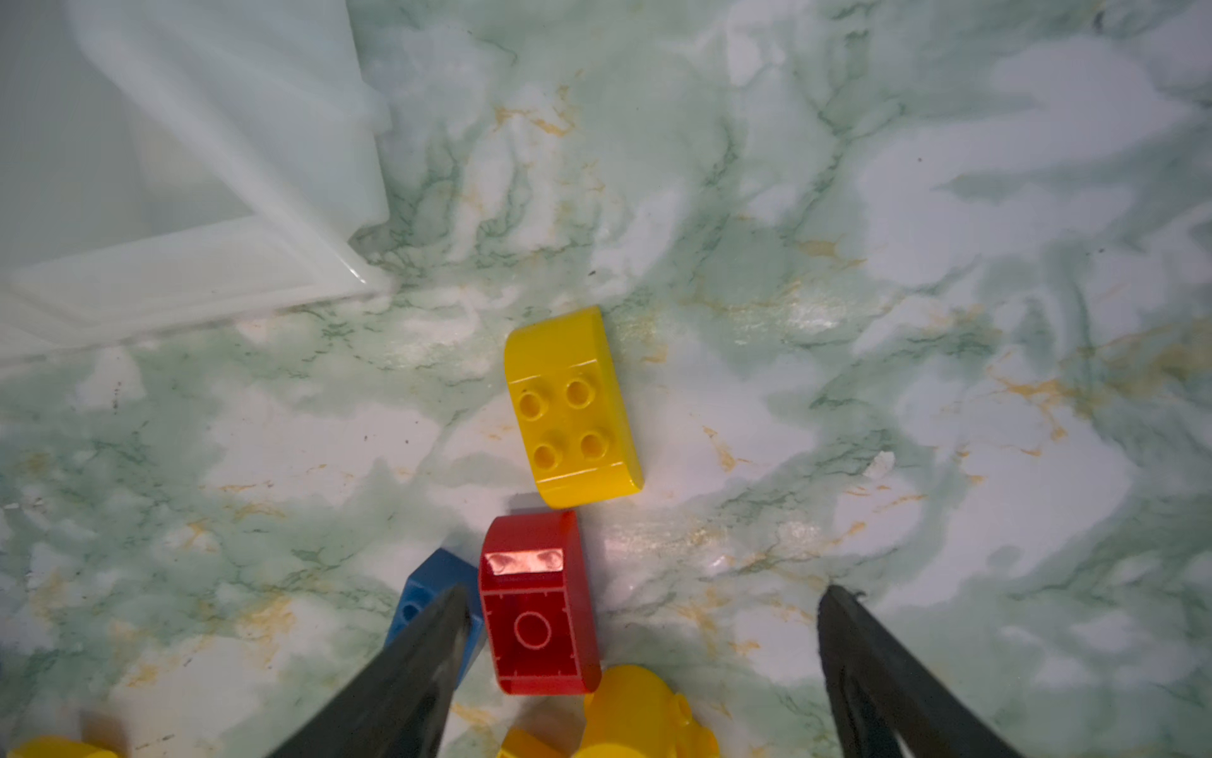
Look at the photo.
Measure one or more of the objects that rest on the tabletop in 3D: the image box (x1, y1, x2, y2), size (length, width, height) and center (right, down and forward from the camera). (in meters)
- yellow toy brick: [504, 306, 643, 508]; [0.058, 0.034, 0.023]; [-0.010, 0.009, 0.144] m

